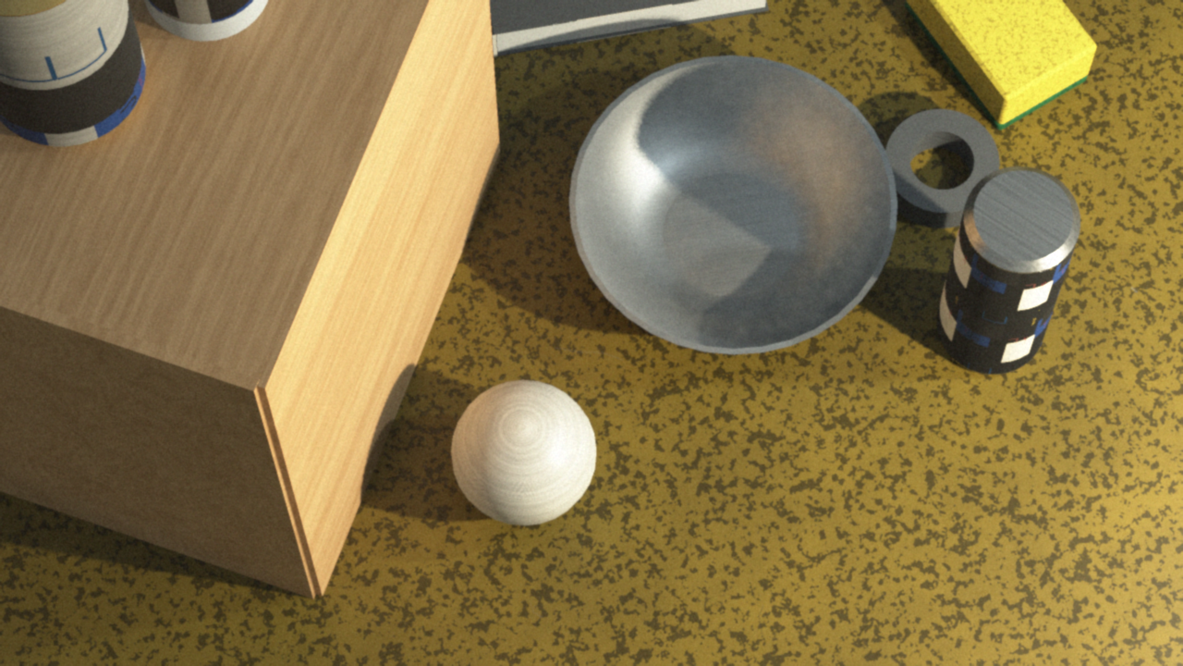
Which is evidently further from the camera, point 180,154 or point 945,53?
point 945,53

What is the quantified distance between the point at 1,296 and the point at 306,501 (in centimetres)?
19.4

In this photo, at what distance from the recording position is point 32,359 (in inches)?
51.51

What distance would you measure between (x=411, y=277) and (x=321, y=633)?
176mm

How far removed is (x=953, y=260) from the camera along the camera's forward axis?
1.472 meters

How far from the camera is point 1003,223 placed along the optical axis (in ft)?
4.671

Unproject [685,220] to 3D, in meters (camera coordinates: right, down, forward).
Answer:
(0.047, -0.056, 1.567)

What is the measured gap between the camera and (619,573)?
150.2 centimetres

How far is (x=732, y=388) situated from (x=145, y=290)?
373mm

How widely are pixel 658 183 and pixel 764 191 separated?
53 mm

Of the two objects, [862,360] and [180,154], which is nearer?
[180,154]

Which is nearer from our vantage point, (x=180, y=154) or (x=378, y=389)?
(x=180, y=154)

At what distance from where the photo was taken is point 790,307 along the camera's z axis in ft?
5.063

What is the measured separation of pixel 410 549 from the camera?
4.945ft

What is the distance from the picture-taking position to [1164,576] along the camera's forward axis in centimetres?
150.1

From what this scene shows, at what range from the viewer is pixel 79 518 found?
151.4cm

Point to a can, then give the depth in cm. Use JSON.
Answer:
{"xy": [1006, 269], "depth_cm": 141.9}

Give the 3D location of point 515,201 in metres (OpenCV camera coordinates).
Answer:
(-0.038, -0.066, 1.576)
